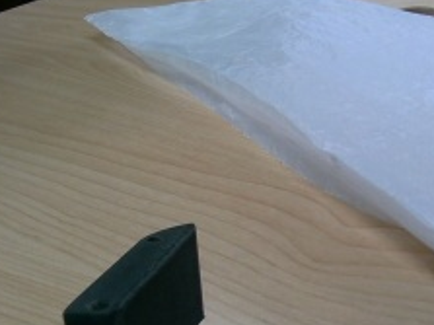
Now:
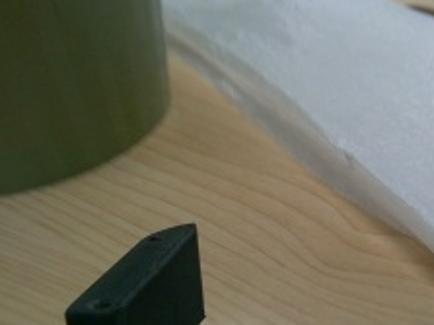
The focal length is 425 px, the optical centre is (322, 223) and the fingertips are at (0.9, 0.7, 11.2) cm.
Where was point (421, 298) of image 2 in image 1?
[407, 284]
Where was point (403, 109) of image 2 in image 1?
[393, 107]
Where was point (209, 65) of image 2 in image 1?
[208, 91]
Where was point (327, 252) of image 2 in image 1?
[317, 249]
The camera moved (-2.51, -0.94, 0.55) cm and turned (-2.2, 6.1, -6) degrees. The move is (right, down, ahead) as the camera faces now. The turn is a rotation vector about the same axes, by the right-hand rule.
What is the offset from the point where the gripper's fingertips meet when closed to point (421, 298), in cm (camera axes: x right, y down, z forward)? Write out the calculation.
In image 1: (407, 284)
Lens distortion: small
Corrected for the turn = (407, 284) rotated by (2.2, -6.1, 6) degrees = (355, 273)
Parallax in x = 355 - 421 = -66 px
Pixels from centre = 355 - 322 = 33 px
Depth = (focal length * move right - pixels from centre * move ahead) / parallax = (425 * (-2.51) - 33 * 0.55) / (-66) = (-1066.75 - 18.15) / (-66) = -1084.9 / (-66) = 16.4 cm
Right of the camera = (x - centre x) * depth / focal length = (421 - 322) * 16.4 / 425 = 3.8 cm
Down from the camera = (y - centre y) * depth / focal length = (298 - 223) * 16.4 / 425 = 2.9 cm
From the fingertips = (right, down, depth) - fingertips = (3.8, 2.9, 16.4) - (0.9, 0.7, 11.2) = (2.9, 2.2, 5.2) cm
Between the fingers? no
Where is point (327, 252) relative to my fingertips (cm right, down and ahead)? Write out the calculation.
In image 1: (317, 249)
Lens distortion: small
Corrected for the turn = (317, 249) rotated by (2.2, -6.1, 6) degrees = (270, 230)
Parallax in x = 270 - 327 = -57 px
Pixels from centre = 270 - 322 = -52 px
Depth = (focal length * move right - pixels from centre * move ahead) / parallax = (425 * (-2.51) - (-52) * 0.55) / (-57) = (-1066.75 - (-28.6)) / (-57) = -1038.15 / (-57) = 18.2 cm
Right of the camera = (x - centre x) * depth / focal length = (327 - 322) * 18.2 / 425 = 0.2 cm
Down from the camera = (y - centre y) * depth / focal length = (252 - 223) * 18.2 / 425 = 1.2 cm
From the fingertips = (right, down, depth) - fingertips = (0.2, 1.2, 18.2) - (0.9, 0.7, 11.2) = (-0.7, 0.5, 7.0) cm
Between the fingers? no
